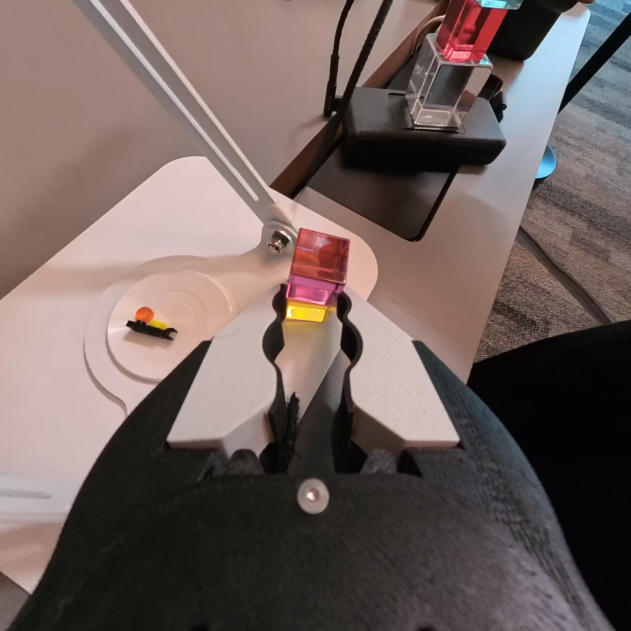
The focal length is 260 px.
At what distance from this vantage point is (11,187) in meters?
0.17

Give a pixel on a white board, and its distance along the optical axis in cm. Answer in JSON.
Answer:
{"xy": [61, 273], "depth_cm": 15.0}

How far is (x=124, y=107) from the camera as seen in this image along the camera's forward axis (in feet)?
0.67

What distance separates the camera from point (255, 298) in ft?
0.50

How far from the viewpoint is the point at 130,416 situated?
0.07 m

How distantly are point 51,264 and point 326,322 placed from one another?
16.1 cm

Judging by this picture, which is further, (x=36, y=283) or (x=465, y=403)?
(x=36, y=283)

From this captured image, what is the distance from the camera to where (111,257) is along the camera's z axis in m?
0.16

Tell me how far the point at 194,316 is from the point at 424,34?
1.420 ft

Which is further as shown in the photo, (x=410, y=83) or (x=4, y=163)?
(x=410, y=83)

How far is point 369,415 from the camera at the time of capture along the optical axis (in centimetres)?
6.9

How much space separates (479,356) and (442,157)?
90.0 centimetres

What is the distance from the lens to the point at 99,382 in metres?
0.13

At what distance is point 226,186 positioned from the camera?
7.31 inches

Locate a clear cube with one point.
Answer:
(440, 88)

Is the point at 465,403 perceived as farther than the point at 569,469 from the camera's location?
No

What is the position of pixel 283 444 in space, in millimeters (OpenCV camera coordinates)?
(-16, 63, 129)

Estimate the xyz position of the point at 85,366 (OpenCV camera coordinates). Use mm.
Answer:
(-116, 26, 133)

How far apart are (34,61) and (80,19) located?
6.8 centimetres
